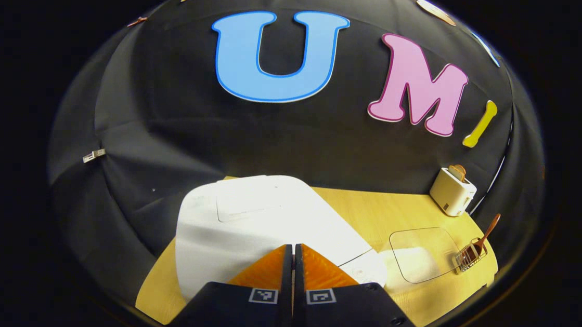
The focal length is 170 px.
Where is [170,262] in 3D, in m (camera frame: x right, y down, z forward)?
(-0.298, 0.270, 0.255)

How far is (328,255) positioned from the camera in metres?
0.15

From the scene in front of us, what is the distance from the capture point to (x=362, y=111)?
0.39 metres

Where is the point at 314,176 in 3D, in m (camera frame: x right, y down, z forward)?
(0.080, 0.050, 0.552)

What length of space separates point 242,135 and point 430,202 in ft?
2.59

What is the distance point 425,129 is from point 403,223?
34.7 cm

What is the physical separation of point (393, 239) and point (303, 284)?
0.44 metres

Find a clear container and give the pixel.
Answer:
(423,247)

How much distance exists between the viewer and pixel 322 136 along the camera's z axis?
17.65 inches

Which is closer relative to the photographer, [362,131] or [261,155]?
[362,131]

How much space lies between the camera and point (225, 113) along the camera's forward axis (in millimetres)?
413

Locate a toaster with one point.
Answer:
(452, 190)

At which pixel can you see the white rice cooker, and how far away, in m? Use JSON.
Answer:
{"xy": [254, 224], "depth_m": 0.198}

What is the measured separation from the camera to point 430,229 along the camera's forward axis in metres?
0.36

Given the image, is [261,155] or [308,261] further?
[261,155]

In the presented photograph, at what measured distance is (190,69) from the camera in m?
0.33

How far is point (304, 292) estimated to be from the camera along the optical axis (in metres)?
0.07

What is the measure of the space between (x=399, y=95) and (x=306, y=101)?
0.25 m

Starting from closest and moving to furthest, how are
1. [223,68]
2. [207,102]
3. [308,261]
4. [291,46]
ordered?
[308,261] < [291,46] < [223,68] < [207,102]

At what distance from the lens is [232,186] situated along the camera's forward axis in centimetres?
28.2
